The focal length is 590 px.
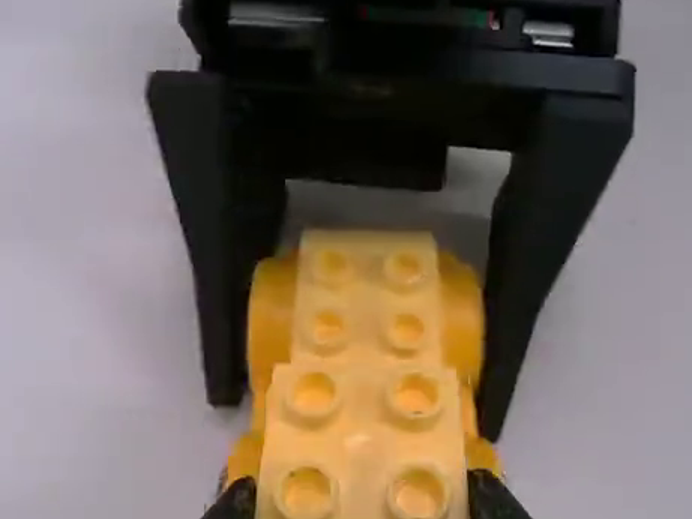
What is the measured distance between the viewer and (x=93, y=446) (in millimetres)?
150

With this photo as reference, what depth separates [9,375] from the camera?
0.531ft

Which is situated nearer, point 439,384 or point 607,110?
point 439,384

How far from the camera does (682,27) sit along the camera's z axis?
10.92 inches

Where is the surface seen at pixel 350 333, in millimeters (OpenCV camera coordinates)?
(1, 15, 118)

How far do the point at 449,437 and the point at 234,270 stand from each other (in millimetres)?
70

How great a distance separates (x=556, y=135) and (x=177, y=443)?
0.118 metres

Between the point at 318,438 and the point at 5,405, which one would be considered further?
the point at 5,405

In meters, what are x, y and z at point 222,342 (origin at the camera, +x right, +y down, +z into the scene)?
(-0.030, 0.020, 0.141)

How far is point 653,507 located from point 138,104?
0.726ft

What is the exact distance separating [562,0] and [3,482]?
0.175 meters

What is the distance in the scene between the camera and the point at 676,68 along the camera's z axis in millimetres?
257

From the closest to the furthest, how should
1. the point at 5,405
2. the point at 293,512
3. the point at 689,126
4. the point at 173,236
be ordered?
the point at 293,512, the point at 5,405, the point at 173,236, the point at 689,126

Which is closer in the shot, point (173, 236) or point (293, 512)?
point (293, 512)

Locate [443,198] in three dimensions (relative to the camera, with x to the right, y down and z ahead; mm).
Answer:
(34, -21, 206)

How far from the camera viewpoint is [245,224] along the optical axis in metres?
0.147

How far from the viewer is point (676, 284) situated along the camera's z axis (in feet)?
0.606

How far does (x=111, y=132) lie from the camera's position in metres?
0.224

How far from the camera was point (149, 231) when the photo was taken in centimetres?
19.4

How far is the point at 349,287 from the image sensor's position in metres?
0.126

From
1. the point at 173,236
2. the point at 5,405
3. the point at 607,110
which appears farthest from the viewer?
the point at 173,236

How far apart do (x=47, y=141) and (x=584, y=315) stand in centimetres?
19.8

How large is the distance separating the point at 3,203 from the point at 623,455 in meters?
0.209
